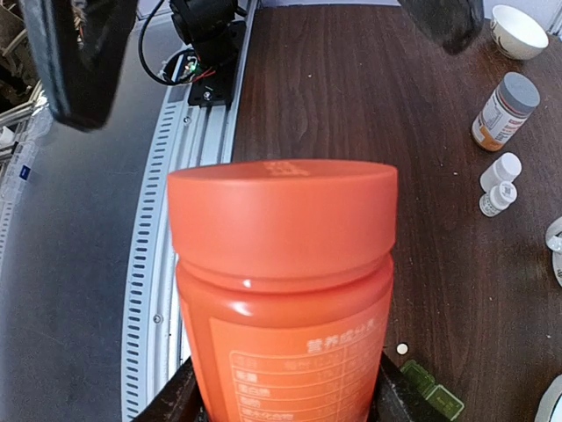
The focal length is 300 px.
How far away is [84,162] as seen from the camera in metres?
0.412

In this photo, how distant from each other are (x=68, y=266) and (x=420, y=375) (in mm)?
481

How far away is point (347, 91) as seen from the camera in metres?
0.394

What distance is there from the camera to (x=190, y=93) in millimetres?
413

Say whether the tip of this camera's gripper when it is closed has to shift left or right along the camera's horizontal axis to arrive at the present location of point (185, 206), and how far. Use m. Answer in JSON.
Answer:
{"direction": "left", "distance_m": 0.019}

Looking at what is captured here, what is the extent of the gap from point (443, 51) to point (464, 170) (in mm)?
230

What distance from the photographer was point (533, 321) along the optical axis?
259 mm

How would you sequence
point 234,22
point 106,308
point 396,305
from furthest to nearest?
point 234,22
point 106,308
point 396,305

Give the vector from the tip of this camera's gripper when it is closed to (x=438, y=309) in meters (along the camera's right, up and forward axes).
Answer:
(0.167, -0.056, 0.195)

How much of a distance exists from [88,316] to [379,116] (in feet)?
1.578

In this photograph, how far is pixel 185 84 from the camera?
432mm

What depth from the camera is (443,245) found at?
309 mm

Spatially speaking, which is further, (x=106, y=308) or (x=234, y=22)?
(x=234, y=22)

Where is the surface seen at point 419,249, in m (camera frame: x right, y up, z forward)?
(0.151, -0.046, 0.312)

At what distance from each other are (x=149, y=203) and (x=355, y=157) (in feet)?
0.894

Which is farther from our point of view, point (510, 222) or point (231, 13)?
point (231, 13)

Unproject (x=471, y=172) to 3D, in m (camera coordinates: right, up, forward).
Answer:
(0.241, 0.046, 0.332)

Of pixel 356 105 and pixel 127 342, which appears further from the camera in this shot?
pixel 356 105

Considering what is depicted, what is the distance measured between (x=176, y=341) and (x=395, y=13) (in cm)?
63.0

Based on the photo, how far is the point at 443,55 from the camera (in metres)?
0.403

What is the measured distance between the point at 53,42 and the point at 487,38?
639 millimetres

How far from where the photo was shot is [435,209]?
32.4 centimetres

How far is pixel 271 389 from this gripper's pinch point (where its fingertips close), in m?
0.046

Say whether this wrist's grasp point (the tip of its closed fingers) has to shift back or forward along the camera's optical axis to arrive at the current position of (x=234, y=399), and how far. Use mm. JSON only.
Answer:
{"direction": "back", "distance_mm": 38}

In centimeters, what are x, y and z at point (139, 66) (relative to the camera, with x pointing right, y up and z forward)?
(-27.5, 26.8, 47.1)

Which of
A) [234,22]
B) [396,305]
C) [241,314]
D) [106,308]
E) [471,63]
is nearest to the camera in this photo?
[241,314]

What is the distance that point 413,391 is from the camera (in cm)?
6.3
